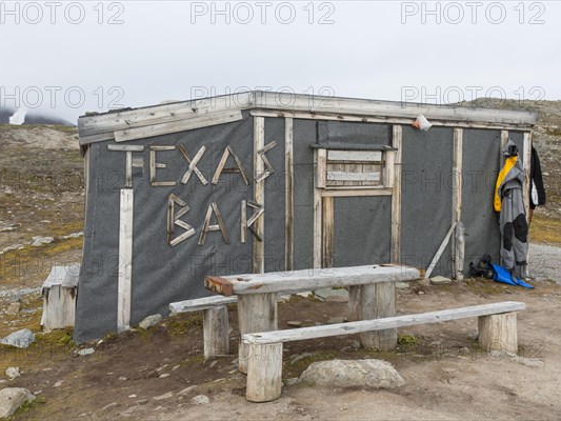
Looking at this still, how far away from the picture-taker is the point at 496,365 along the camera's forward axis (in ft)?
17.8

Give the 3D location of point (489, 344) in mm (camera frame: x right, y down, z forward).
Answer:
(2511, 1608, 5963)

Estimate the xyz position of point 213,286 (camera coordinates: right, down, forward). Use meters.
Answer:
(-0.69, 0.78, 5.16)

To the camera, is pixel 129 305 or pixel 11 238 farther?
pixel 11 238

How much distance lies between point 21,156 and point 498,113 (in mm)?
27691

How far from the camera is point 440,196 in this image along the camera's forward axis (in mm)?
9819

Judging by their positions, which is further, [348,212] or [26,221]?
[26,221]

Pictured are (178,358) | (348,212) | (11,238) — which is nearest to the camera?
(178,358)

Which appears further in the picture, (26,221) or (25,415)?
(26,221)

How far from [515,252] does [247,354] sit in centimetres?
740

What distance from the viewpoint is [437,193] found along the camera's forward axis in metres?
9.79

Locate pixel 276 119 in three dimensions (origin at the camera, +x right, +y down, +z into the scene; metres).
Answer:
(-0.07, -1.49, 8.22)

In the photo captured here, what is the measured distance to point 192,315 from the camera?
771cm

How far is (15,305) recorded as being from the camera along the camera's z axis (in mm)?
9564

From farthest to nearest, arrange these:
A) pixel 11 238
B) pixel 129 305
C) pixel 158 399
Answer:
pixel 11 238 > pixel 129 305 > pixel 158 399

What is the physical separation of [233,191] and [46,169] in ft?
74.7

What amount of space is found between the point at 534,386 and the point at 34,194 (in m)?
22.9

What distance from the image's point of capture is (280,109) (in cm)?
821

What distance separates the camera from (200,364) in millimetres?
5788

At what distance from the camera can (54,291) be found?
7631 millimetres

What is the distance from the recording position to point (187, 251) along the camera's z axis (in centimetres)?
774

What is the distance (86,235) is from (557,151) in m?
31.0

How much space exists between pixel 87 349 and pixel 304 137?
4631mm
